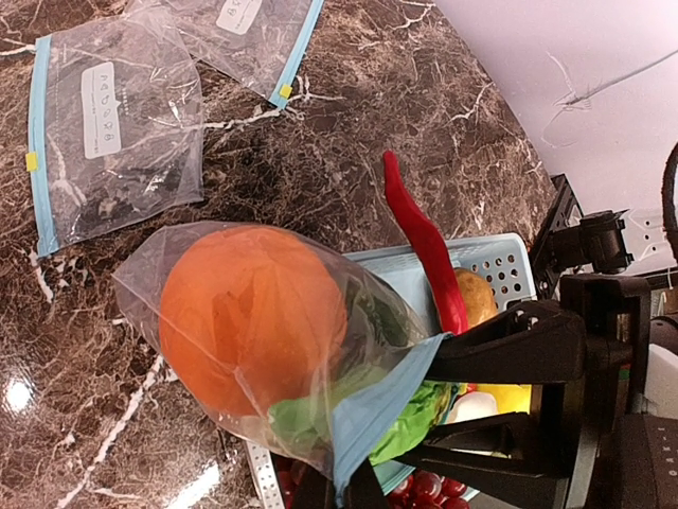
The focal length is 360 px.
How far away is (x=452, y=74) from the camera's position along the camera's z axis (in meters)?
0.481

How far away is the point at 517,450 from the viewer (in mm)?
128

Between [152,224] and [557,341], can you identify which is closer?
[557,341]

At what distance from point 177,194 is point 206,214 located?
0.027 meters

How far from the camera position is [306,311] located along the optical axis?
11.2cm

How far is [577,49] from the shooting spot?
0.460 metres

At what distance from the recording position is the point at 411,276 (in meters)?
0.339

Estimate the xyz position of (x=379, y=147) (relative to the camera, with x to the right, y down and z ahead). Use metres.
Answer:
(0.052, -0.114, 0.369)

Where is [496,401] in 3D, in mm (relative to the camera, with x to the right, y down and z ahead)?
(139, 121, 266)

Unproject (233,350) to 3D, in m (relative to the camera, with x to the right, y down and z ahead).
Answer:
(-0.030, 0.029, 0.107)

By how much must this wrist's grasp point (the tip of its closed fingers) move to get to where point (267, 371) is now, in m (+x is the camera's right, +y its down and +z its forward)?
(-0.021, -0.020, 0.012)

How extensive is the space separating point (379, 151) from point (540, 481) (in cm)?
33.0

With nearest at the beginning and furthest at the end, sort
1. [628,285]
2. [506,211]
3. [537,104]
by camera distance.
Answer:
[628,285] → [506,211] → [537,104]

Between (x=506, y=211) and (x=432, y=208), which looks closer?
(x=432, y=208)

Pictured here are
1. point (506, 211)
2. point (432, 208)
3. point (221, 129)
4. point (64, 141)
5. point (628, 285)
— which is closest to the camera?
point (628, 285)

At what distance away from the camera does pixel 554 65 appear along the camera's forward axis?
507 millimetres

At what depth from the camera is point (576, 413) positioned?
10.0 centimetres

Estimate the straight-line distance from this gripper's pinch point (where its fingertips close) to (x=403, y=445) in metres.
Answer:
0.046

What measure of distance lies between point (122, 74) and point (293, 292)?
25.2 cm

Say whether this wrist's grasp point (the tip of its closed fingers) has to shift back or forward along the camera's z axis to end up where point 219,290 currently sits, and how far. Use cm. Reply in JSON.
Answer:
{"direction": "forward", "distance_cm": 2.1}

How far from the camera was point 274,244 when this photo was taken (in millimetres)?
130

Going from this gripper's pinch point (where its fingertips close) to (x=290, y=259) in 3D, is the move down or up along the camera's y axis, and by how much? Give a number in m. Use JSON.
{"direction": "up", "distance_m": 0.053}

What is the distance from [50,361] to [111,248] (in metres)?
0.092

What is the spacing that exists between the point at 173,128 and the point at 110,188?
7.0cm

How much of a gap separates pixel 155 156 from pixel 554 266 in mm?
553

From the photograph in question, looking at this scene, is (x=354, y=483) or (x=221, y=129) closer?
(x=354, y=483)

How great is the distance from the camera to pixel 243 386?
0.104m
